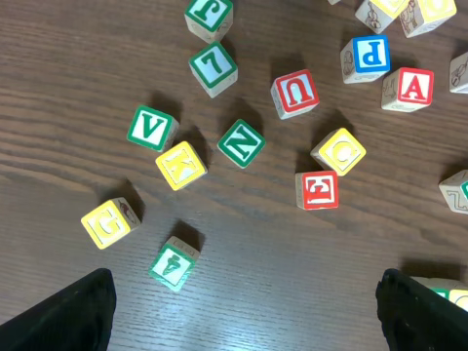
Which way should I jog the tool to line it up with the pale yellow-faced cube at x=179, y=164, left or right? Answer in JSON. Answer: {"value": "left"}
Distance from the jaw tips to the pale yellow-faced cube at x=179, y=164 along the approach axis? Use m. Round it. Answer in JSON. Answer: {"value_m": 0.16}
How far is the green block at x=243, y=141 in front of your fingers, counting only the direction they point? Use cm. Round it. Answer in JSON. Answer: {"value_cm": 17}
